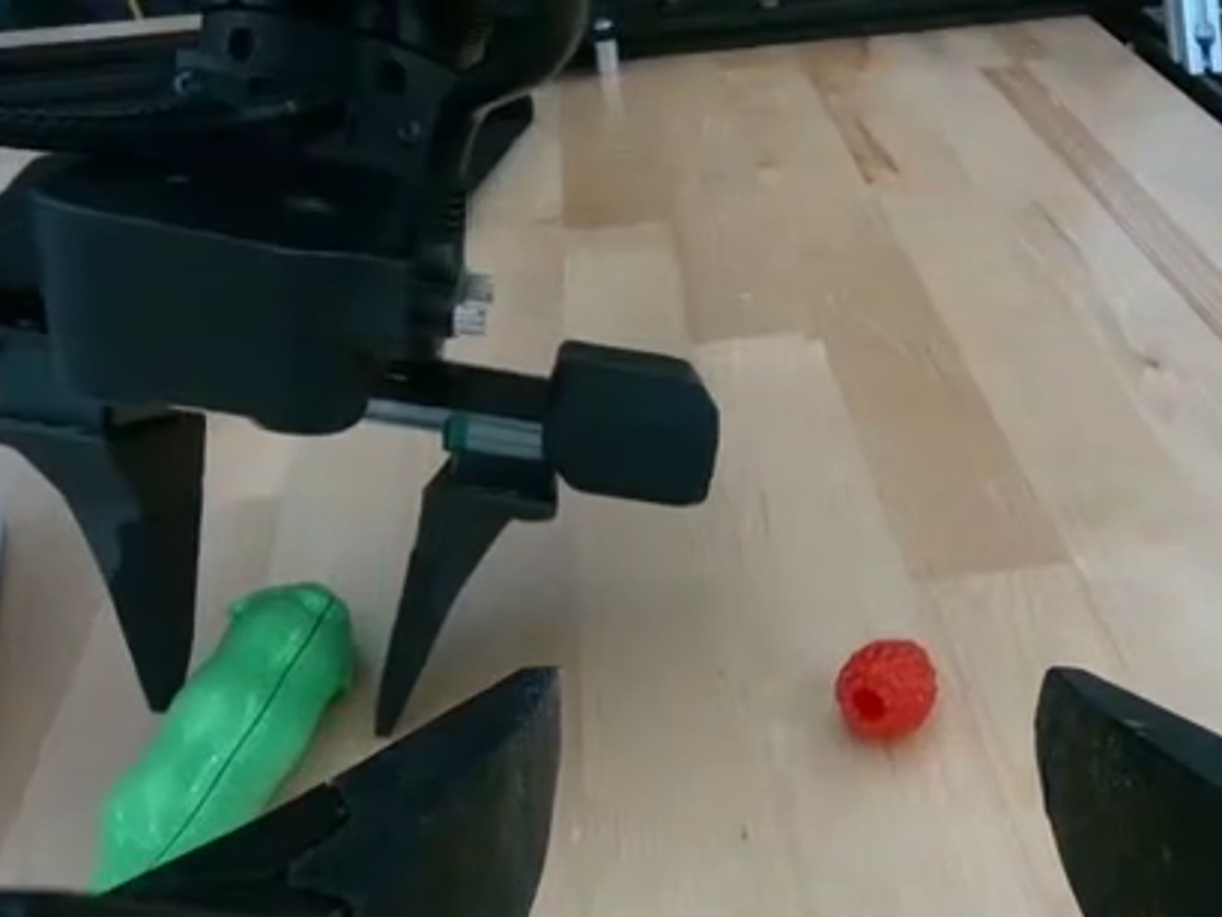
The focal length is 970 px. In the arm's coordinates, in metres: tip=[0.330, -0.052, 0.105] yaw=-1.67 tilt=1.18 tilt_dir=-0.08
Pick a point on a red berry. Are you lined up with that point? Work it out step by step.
Red berry: at (882, 685)
Going straight down, the gripper lands: below the image
Offset right in the image ≈ 0.024 m
Offset up in the image ≈ 0.079 m
Image right, in the arm's axes = (cos(yaw), sin(yaw)) = (cos(-1.67), sin(-1.67)) = (-0.099, -0.995)
Image up, in the arm's axes = (-sin(yaw), cos(yaw)) = (0.995, -0.099)
Move = offset right · image right + offset up · image up = 0.024 · (-0.099, -0.995) + 0.079 · (0.995, -0.099) = (0.076, -0.032) m
Goal = tip + move = (0.330, -0.052) + (0.076, -0.032) = (0.406, -0.084) m
Distance to move = √(0.076² + (-0.032)²) = 0.082 m
Lined up (within 0.02 m)? 0.082 ≥ 0.02, so no
